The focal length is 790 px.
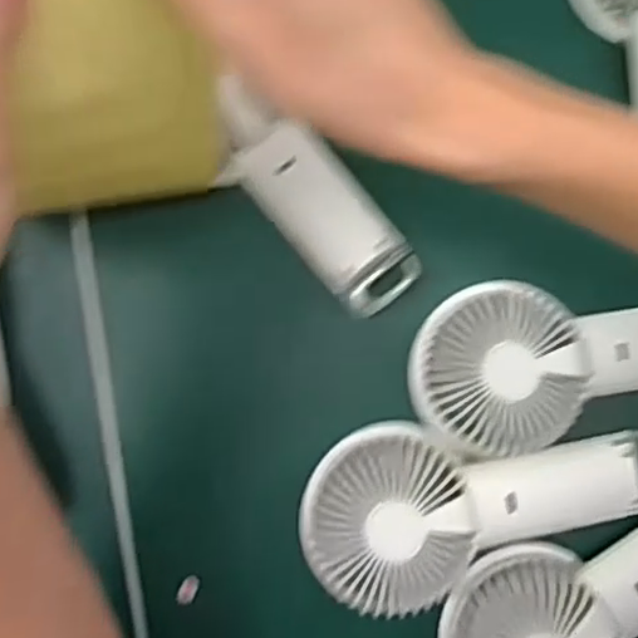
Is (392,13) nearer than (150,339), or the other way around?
(392,13)

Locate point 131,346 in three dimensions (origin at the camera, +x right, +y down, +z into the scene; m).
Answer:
(-0.101, 0.014, 0.449)

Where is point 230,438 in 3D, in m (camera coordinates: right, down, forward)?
(-0.049, 0.067, 0.465)

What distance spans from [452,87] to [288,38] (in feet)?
0.177

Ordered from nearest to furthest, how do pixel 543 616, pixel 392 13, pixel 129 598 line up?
1. pixel 392 13
2. pixel 543 616
3. pixel 129 598

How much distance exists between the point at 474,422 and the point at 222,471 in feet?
0.495

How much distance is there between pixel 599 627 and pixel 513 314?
0.153 meters

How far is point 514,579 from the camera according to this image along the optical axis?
38.2cm

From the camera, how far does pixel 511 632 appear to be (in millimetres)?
373

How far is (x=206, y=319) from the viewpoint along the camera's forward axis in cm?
47.2

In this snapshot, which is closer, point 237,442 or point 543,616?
point 543,616

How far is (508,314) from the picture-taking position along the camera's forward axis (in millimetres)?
378

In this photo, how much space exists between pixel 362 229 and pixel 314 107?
151mm

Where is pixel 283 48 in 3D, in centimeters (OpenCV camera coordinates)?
(-1.1, -8.5, 24.4)

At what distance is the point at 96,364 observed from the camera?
1.436ft

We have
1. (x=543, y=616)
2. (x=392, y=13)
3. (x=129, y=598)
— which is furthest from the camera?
(x=129, y=598)

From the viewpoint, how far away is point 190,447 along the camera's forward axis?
45.6 cm

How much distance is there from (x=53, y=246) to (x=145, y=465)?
12.8 centimetres

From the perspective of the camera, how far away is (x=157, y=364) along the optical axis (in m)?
0.457

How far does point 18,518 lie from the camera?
31.1cm

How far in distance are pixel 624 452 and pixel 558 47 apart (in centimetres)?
22.8

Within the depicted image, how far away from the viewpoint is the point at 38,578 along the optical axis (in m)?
0.323

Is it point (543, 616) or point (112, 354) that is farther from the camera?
point (112, 354)
